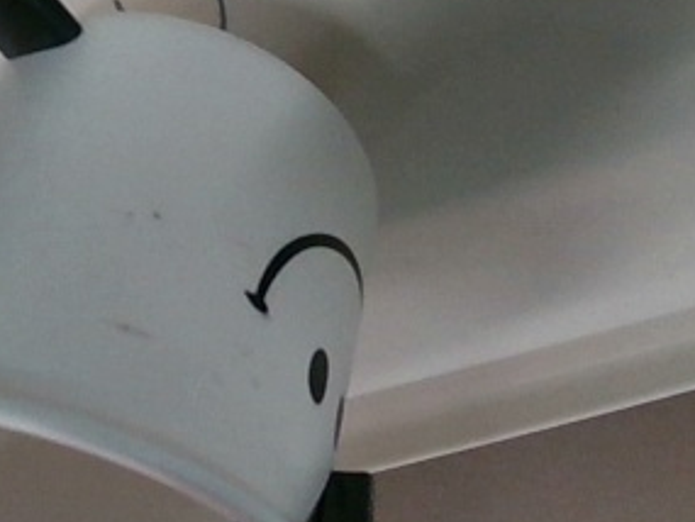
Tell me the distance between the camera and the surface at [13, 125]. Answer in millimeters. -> 139 mm
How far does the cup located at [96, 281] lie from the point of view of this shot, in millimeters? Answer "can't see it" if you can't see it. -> 123 mm
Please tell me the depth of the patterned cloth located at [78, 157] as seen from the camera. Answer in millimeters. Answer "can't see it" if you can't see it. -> can't see it
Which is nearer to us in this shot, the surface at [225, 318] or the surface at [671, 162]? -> The surface at [225, 318]
